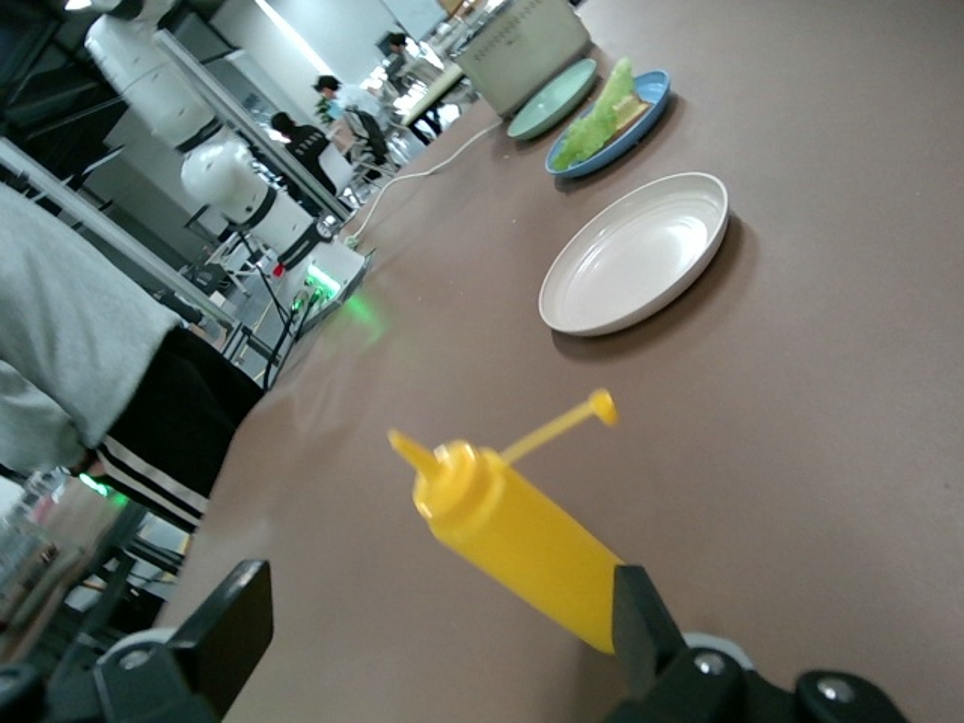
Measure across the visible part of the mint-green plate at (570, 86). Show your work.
Physical size ≈ 19.0 cm
Edge pixels: (514, 137), (595, 65)
Apparent size = sqrt((595 - 514)^2 + (137 - 65)^2) = 108 px
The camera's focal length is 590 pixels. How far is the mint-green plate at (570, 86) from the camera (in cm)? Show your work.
Depth = focal length * physical size / apparent size = 590 * 19.0 / 108 = 103.8 cm
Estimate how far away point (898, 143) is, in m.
0.43
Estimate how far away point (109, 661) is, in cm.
11.3
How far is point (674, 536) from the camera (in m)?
0.34
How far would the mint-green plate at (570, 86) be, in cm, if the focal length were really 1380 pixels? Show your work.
Depth = focal length * physical size / apparent size = 1380 * 19.0 / 108 = 242.8 cm
